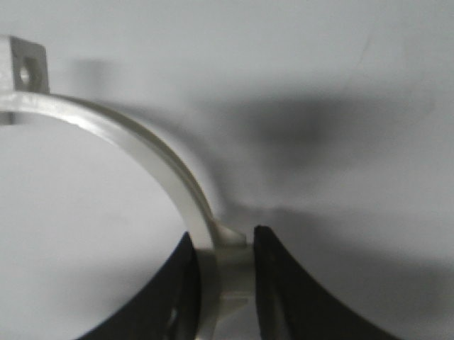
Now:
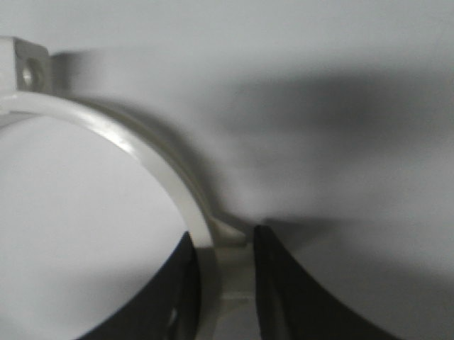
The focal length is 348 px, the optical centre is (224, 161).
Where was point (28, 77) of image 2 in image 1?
moved
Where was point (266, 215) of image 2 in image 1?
hidden
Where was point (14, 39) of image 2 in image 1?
moved
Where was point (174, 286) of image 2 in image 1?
on the gripper
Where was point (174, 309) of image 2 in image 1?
on the gripper
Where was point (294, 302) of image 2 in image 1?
on the gripper
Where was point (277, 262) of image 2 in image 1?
on the gripper
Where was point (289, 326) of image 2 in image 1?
on the gripper
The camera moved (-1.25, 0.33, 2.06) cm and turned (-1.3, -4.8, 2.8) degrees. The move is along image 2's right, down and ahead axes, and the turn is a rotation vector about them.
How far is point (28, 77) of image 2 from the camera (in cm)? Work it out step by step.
Same point in image 1: it moved, so can't triangulate
Estimated depth ~ 10.6 cm
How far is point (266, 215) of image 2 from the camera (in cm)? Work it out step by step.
Same point in image 1: hidden, so can't triangulate
Estimated depth ~ 13.0 cm
